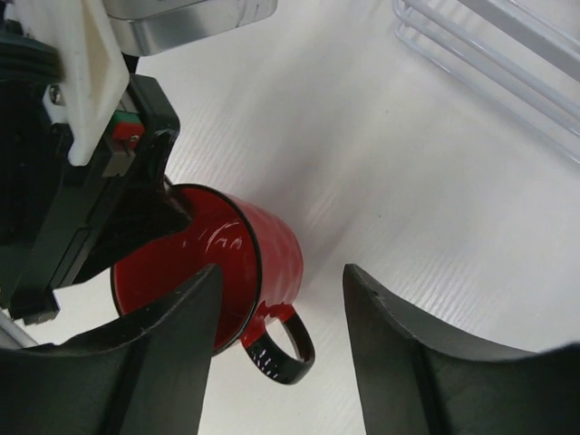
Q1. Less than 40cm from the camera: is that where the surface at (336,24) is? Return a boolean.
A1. True

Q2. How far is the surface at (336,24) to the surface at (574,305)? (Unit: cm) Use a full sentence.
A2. distance from the surface at (336,24) to the surface at (574,305) is roughly 24.6cm

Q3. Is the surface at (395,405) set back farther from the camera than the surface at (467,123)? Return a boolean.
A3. False

